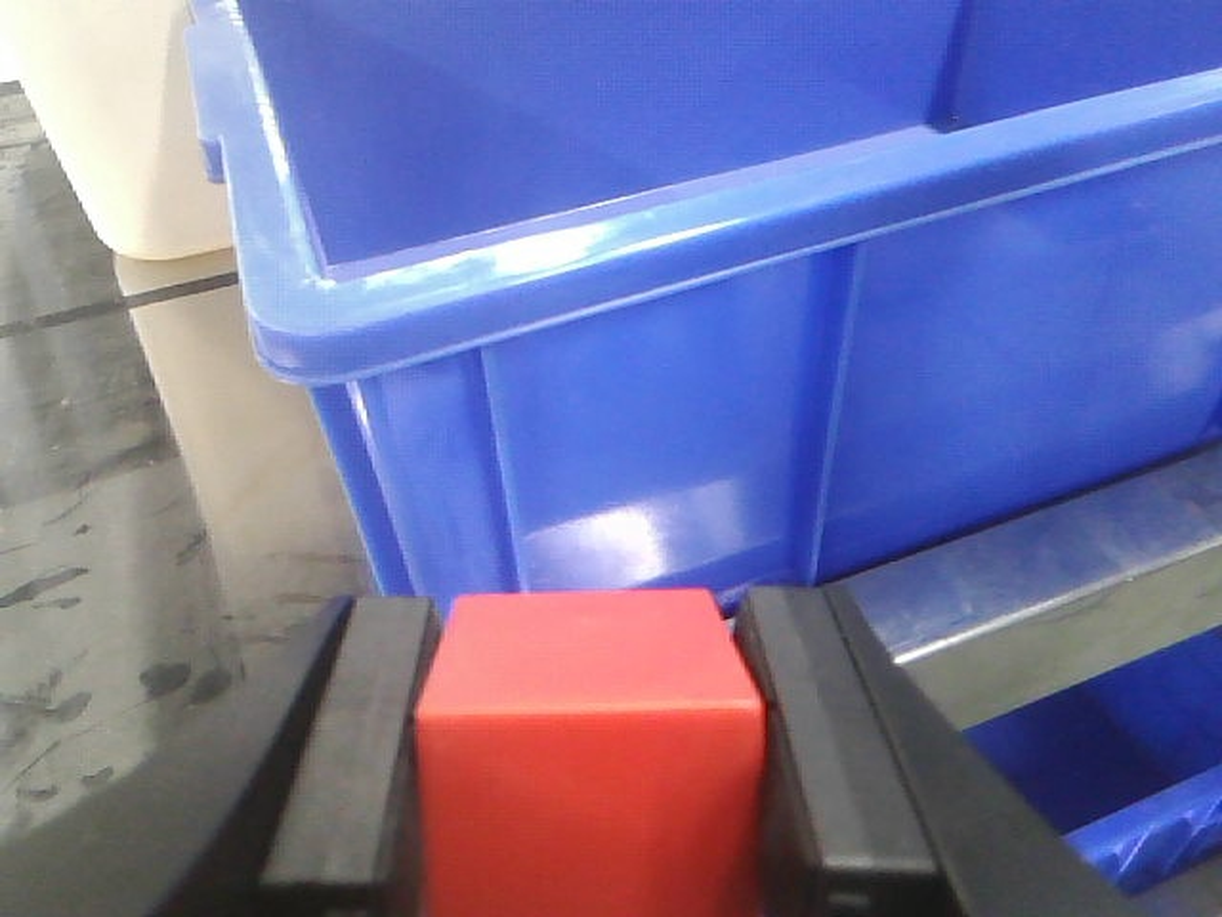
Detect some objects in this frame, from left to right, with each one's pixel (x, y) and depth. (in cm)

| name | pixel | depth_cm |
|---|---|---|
| beige plastic container | [105, 81] | 48.1 |
| blue plastic bin | [728, 297] | 24.3 |

